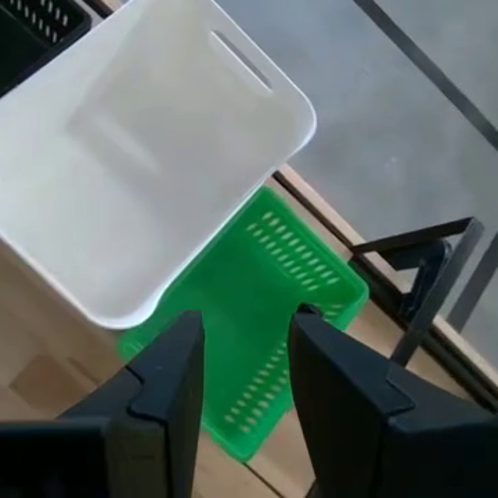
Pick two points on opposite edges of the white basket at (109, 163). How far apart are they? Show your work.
Real size ≈ 15.6 cm
Edge pixels: (49, 64), (219, 227)
Size in pixels = √((219 − 49)² + (227 − 64)²) = 236 px
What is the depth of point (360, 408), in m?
0.068
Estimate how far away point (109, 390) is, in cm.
6.6
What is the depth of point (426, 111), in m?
1.661
